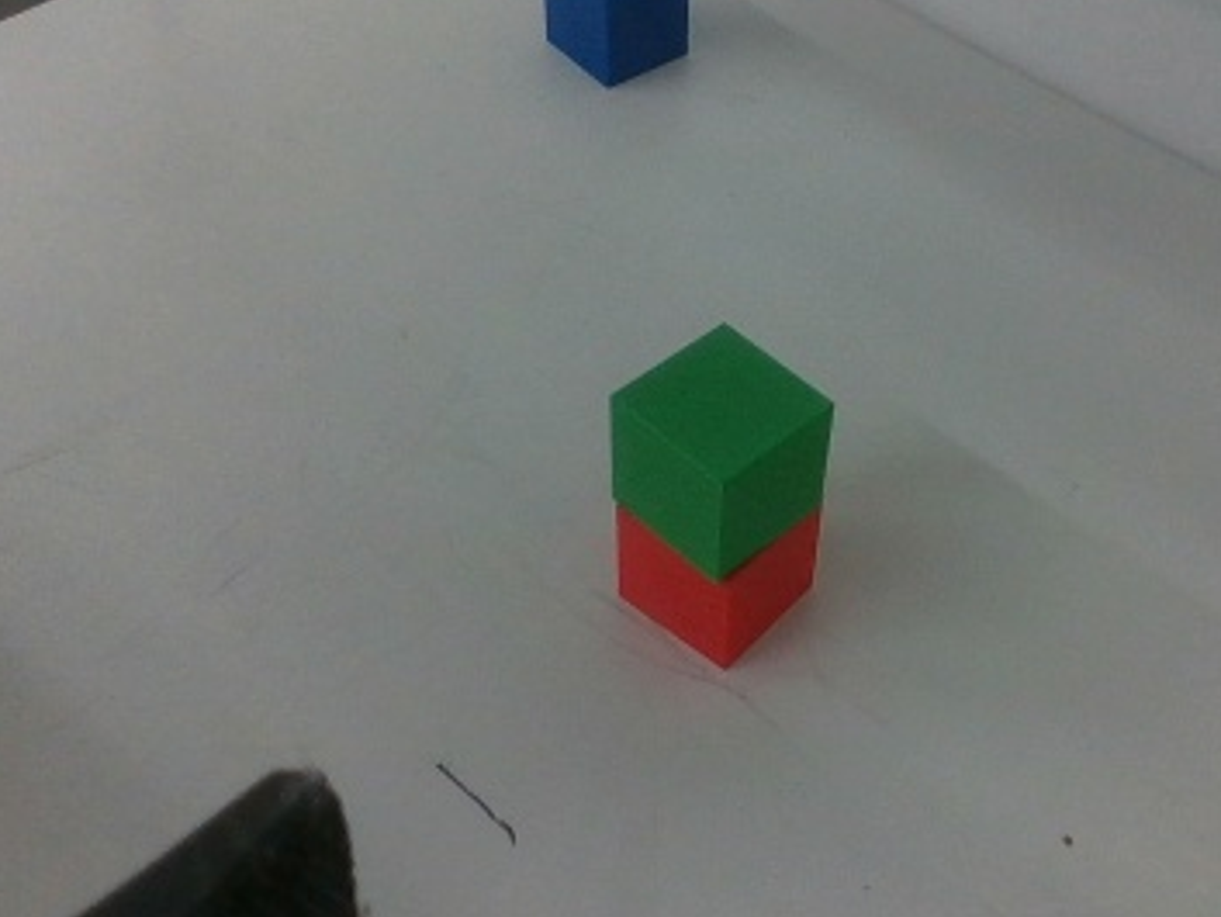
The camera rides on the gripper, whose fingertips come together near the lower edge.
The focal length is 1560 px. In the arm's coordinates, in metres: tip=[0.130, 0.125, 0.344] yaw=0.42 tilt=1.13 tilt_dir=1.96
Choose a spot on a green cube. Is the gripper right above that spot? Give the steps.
Green cube: at (724, 423)
Going straight down, the gripper lands: below the image
Error right in the image ≈ 0.000 m
Error up in the image ≈ 0.284 m
Image right, in the arm's axes = (cos(yaw), sin(yaw)) = (cos(0.42), sin(0.42)) = (0.913, 0.408)
Image up, in the arm's axes = (-sin(yaw), cos(yaw)) = (-0.408, 0.913)
Move = error right · image right + error up · image up = 0.000 · (0.913, 0.408) + 0.284 · (-0.408, 0.913) = (-0.116, 0.259) m
New position = tip + move = (0.130, 0.125) + (-0.116, 0.259) = (0.014, 0.384) m
Length of the move = √((-0.116)² + 0.259²) = 0.284 m
Lined up (within 0.02 m)? 0.284 ≥ 0.02, so no
